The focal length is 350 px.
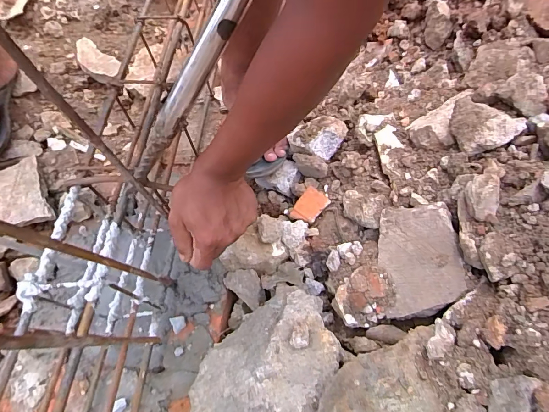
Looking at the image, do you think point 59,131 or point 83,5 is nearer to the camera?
point 59,131

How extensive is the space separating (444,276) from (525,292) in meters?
0.087

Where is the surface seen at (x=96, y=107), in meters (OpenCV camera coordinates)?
(-0.370, -0.208, 0.784)

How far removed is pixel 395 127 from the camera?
1.740ft

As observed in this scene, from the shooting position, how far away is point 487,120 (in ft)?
1.362

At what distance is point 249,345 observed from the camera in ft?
1.461

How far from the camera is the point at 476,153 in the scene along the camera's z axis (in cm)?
43.1

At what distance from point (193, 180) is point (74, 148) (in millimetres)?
424

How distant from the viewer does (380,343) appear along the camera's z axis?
44.8 centimetres

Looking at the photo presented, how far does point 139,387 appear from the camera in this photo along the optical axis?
51.6cm

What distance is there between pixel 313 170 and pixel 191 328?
314 millimetres

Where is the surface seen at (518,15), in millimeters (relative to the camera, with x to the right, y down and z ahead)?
(374, -291, 506)

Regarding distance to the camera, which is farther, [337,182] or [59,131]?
[59,131]

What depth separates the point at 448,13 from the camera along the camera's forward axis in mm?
568

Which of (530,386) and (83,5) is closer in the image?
(530,386)

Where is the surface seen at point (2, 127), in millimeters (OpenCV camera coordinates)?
(-475, -138, 675)

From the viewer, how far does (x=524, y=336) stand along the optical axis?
30.3 centimetres

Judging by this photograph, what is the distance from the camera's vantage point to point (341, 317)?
18.07 inches

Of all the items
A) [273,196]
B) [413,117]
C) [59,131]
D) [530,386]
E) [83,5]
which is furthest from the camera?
[83,5]

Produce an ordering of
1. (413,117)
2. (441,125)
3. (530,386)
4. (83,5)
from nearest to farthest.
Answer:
1. (530,386)
2. (441,125)
3. (413,117)
4. (83,5)

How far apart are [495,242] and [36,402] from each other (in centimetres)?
64.9

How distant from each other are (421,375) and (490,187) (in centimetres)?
20.7

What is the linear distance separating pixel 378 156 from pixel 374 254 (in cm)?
14.6
